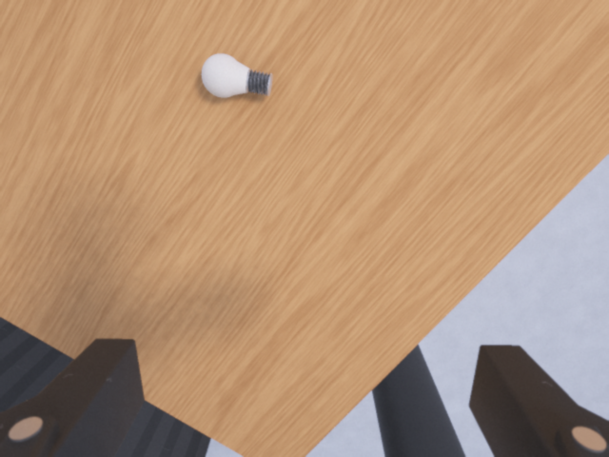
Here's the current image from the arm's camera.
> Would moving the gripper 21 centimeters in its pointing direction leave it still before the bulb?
No
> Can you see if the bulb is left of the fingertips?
Yes
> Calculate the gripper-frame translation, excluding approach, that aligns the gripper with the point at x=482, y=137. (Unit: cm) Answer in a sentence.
Move the gripper 11.4 centimeters right and 3.6 centimeters up.
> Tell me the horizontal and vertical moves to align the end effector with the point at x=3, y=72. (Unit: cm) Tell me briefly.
Just 19.7 centimeters left and 7.5 centimeters up.
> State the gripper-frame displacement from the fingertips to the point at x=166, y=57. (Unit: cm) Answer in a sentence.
Go 9.0 centimeters left, 8.4 centimeters up and 18.9 centimeters forward.
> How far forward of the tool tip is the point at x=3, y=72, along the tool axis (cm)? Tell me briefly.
About 19.0 centimeters.
